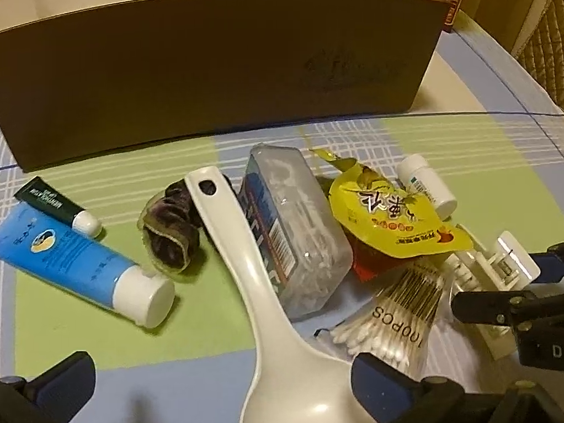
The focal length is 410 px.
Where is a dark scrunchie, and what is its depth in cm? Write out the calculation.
Pixel: (171, 230)
Opposite edges: (156, 194), (187, 269)
Size in the image = sqrt((187 - 156)**2 + (269 - 194)**2) = 81 px
True size ~ 4.6 cm
Depth = focal length * true size / size in the image = 410 * 4.6 / 81 = 23.3 cm
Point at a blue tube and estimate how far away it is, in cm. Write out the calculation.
Pixel: (83, 258)
Opposite edges: (68, 292), (94, 239)
Size in the image = sqrt((94 - 68)**2 + (292 - 239)**2) = 59 px
True size ~ 3.4 cm
Depth = focal length * true size / size in the image = 410 * 3.4 / 59 = 23.6 cm
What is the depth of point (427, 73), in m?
0.372
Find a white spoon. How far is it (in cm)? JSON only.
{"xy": [287, 396], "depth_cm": 18.8}
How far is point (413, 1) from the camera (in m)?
0.229
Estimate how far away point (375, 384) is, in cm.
12.0
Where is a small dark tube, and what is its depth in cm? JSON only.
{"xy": [55, 204], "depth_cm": 25.4}
